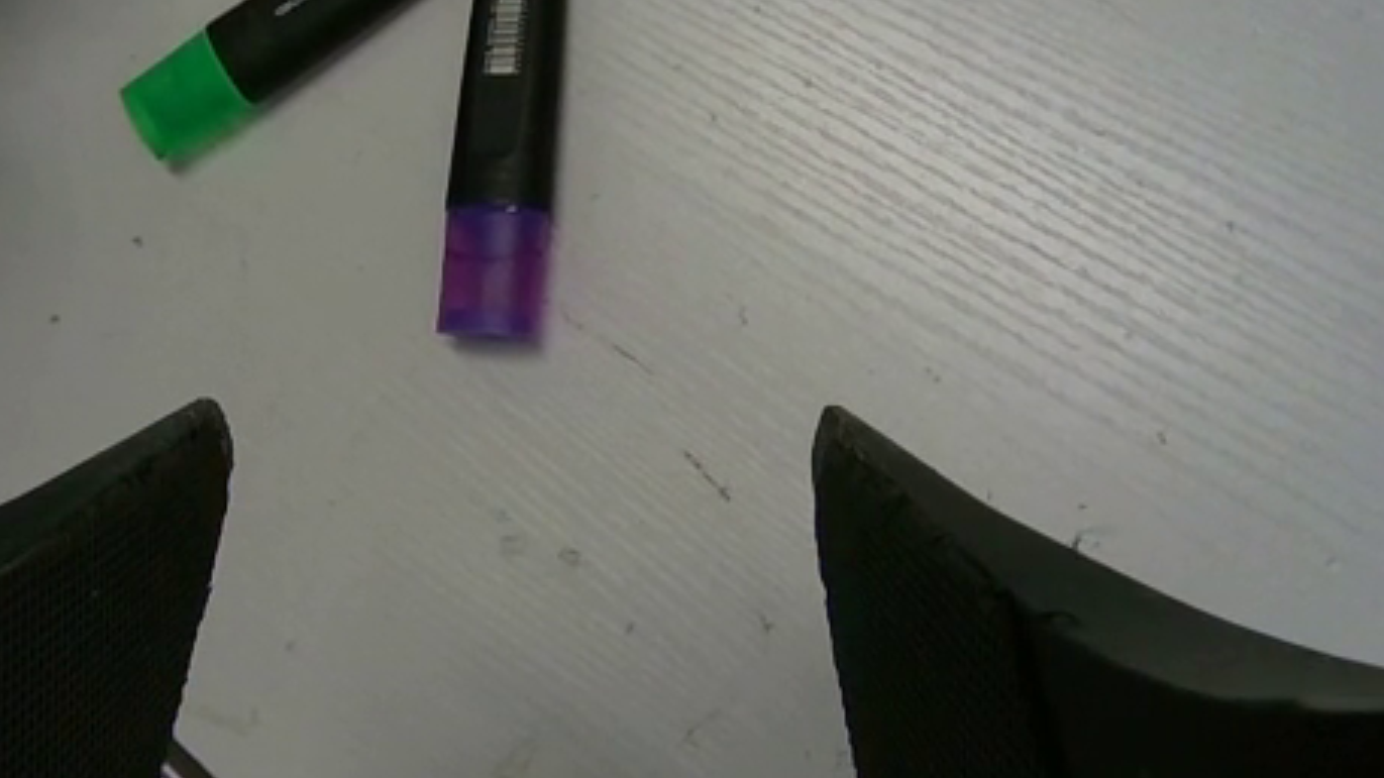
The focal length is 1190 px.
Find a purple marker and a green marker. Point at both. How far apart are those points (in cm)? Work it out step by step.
Purple marker: at (495, 192), depth ≈ 29.6 cm
Green marker: at (186, 101), depth ≈ 32.8 cm
Gap in the image plane ≈ 9.2 cm
Depth gap = 32.8 − 29.6 = 3.2 cm
Total distance = √(gap in the image plane² + depth gap²) = √(9.2² + 3.2²) = 9.7 cm
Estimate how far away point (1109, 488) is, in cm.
26.1
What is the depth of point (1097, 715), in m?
0.069
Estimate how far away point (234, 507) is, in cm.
32.4
